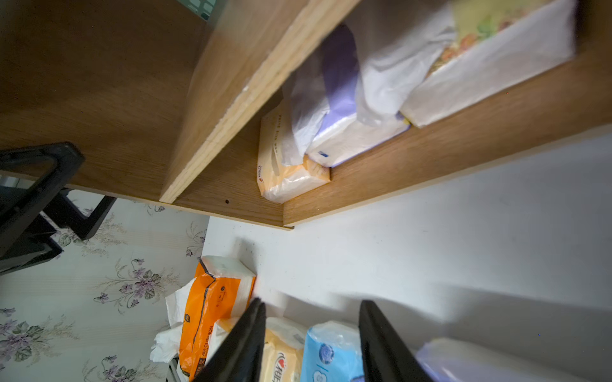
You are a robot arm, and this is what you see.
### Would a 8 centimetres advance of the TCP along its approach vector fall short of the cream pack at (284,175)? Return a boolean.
True

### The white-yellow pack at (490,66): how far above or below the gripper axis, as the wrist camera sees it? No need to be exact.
Looks like 9 centimetres up.

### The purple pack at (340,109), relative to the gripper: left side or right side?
Easy: right.

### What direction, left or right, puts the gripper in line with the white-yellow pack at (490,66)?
Right, I think.

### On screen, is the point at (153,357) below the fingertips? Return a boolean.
True.

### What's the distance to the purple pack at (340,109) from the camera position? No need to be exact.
Estimated at 17 centimetres.

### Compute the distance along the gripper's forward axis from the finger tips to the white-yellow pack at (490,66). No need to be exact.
Around 8 centimetres forward.

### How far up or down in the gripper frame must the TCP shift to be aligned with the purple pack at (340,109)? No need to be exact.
Shift 7 centimetres up to line up.

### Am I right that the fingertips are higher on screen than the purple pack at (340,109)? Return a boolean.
False.

